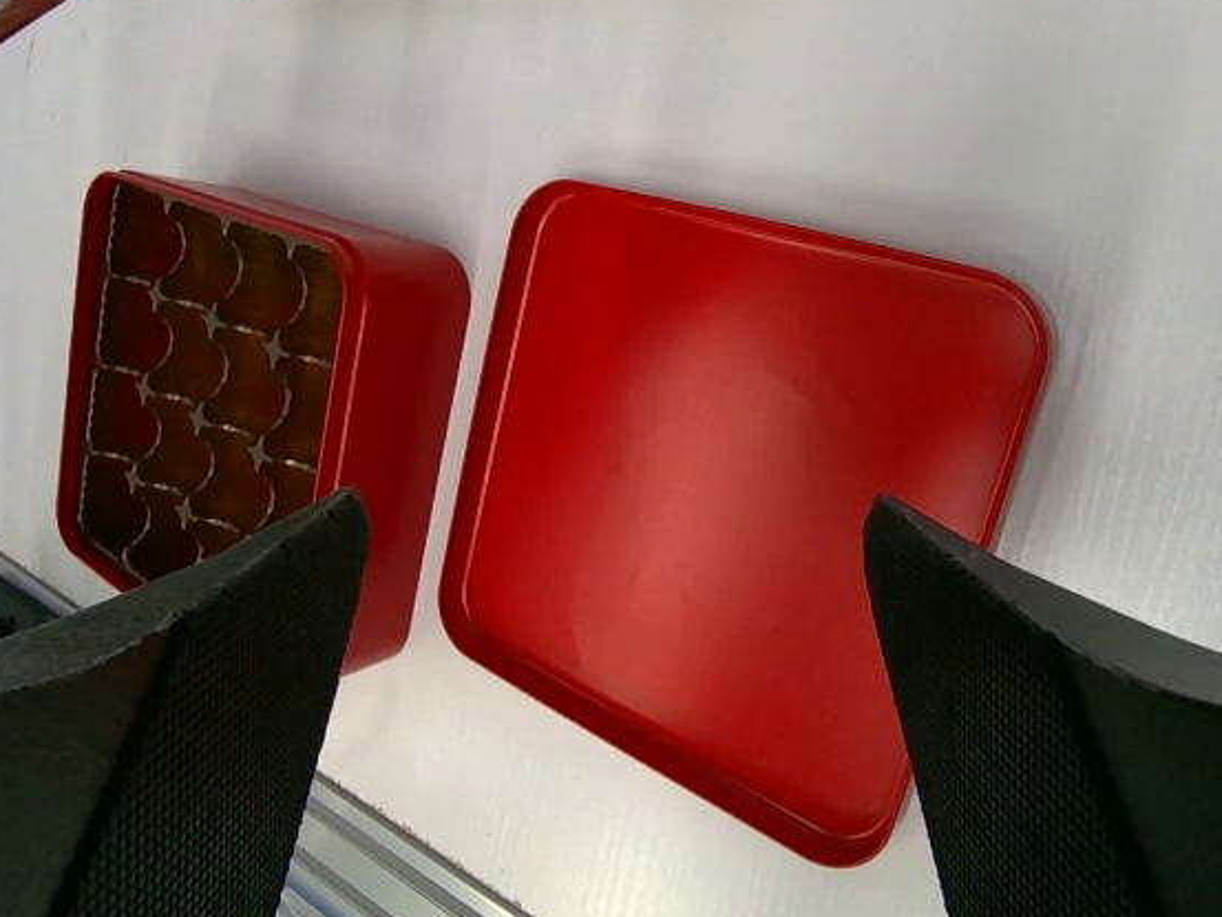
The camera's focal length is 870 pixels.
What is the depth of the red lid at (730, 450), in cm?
29.8
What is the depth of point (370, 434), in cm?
31.5
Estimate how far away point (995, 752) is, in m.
0.095
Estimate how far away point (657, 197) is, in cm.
28.7
